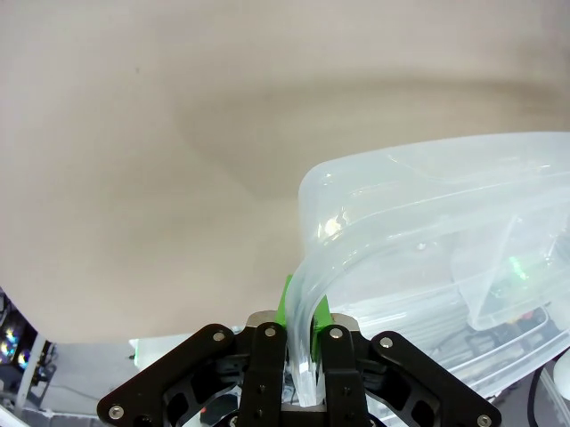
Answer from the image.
What is the true 3D distance from point (254, 163) to point (257, 412)?
23.9 centimetres
Let me know the depth of point (257, 412).
7.7 centimetres
Could you estimate how much farther point (254, 163) is from the camera than point (348, 339)?
18.5 centimetres
